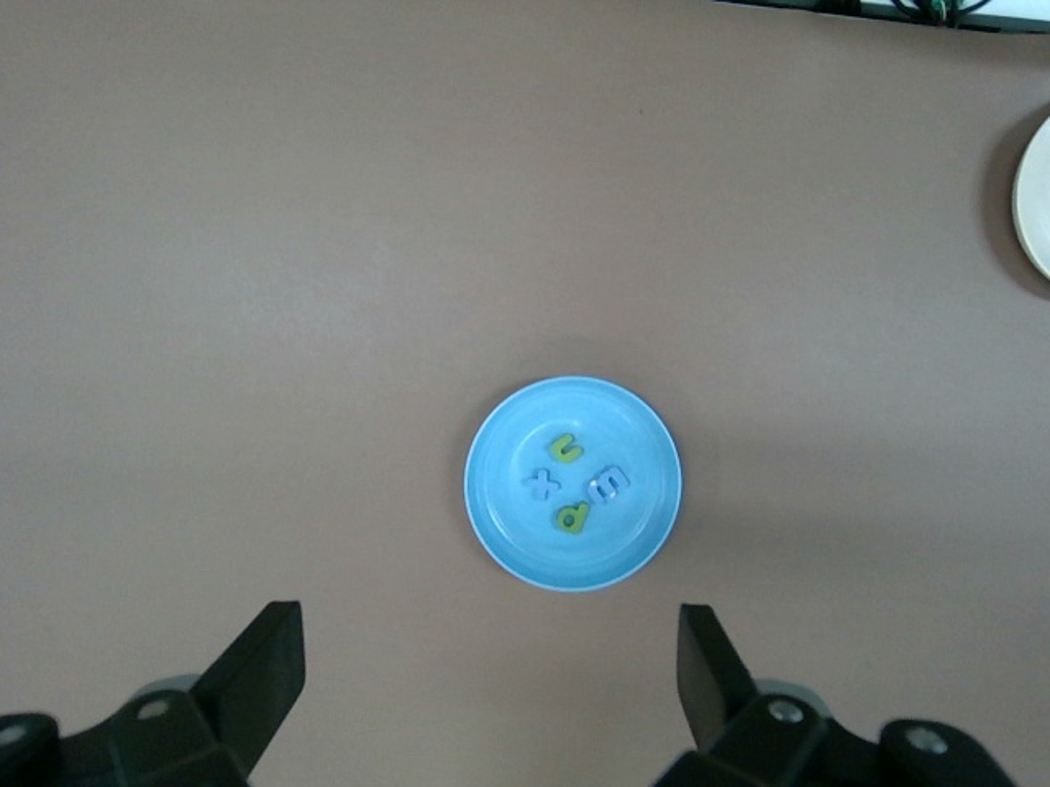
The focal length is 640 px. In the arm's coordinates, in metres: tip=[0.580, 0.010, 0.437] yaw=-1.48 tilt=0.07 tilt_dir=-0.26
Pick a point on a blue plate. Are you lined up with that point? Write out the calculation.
Blue plate: pixel (496, 476)
Where the gripper would land: (509, 457)
Error right in the picture ~ -0.013 m
Error up in the picture ~ -0.018 m
Picture right, in the arm's axes = (cos(yaw), sin(yaw)) = (cos(-1.48), sin(-1.48)) = (0.091, -0.996)
Picture up, in the arm's axes = (-sin(yaw), cos(yaw)) = (0.996, 0.091)
Move = error right * picture right + error up * picture up = -0.013 * (0.091, -0.996) + (-0.018) * (0.996, 0.091) = (-0.019, 0.011) m
Target = tip + move = (0.580, 0.010) + (-0.019, 0.011) = (0.561, 0.021) m
Length of the move = sqrt((-0.019)**2 + 0.011**2) = 0.022 m
Lined up (within 0.02 m)? 0.022 >= 0.02, so no
